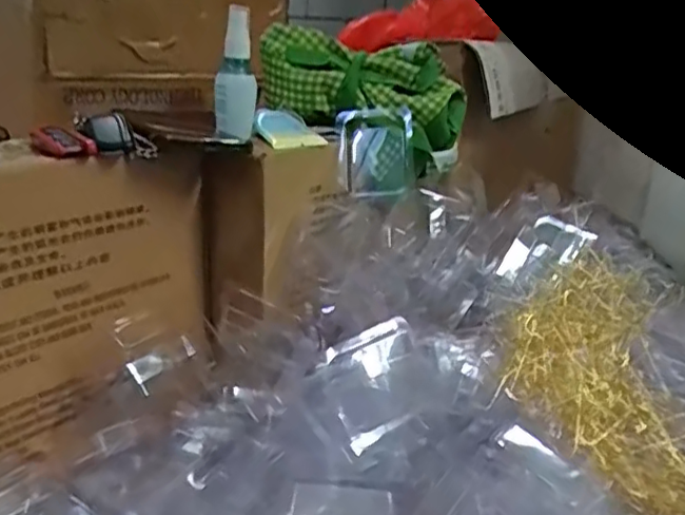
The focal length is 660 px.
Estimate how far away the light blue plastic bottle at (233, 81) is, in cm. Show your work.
Edges: (235, 4), (235, 139)
Actual span ≈ 12.6 cm
Span in the image = 139 - 4 = 135 px
Depth = focal length · actual span / span in the image = 660 · 12.6 / 135 = 61.6 cm
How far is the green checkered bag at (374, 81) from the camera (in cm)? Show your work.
Edges: (261, 35), (462, 128)
Actual span ≈ 23.3 cm
Span in the image = √((462 - 261)² + (128 - 35)²) = 221 px
Depth = focal length · actual span / span in the image = 660 · 23.3 / 221 = 69.6 cm
